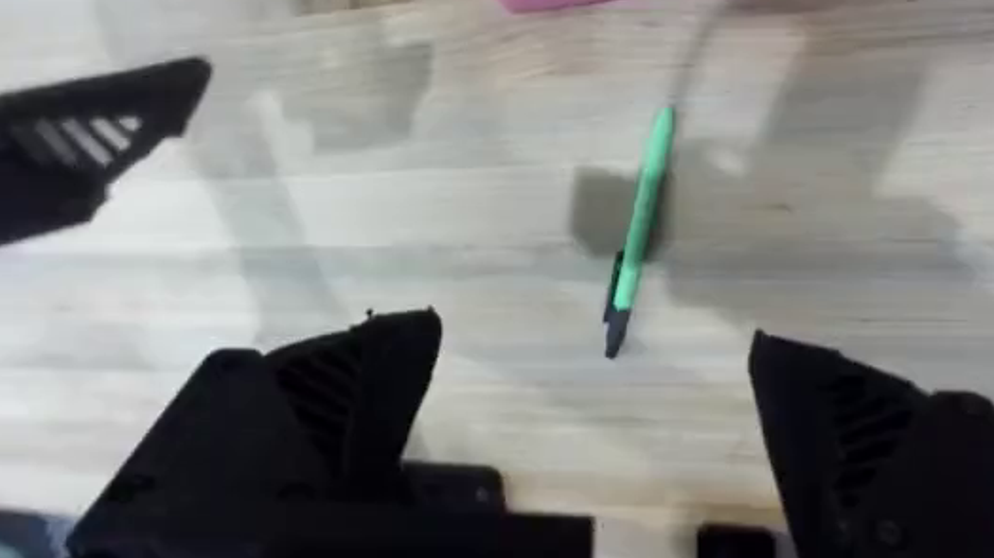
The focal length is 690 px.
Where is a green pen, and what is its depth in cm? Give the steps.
Pixel: (637, 227)
Endpoints: (606, 354), (668, 107)
Span in the image = √((668 - 606)² + (354 - 107)²) = 255 px
True span ≈ 14.5 cm
Depth = focal length × true span / span in the image = 690 × 14.5 / 255 = 39.2 cm
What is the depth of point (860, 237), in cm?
35.8
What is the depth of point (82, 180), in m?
0.218
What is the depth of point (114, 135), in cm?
22.2
